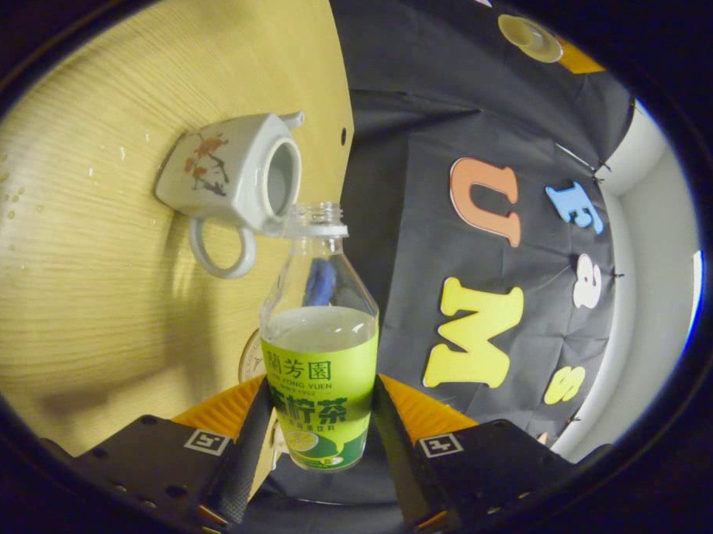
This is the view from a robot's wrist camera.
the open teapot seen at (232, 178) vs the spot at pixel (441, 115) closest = open teapot seen at (232, 178)
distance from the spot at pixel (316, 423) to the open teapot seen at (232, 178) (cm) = 13.6
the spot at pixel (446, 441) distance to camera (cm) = 6.2
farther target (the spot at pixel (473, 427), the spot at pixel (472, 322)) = spot at pixel (472, 322)
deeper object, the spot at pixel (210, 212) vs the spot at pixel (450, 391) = spot at pixel (450, 391)
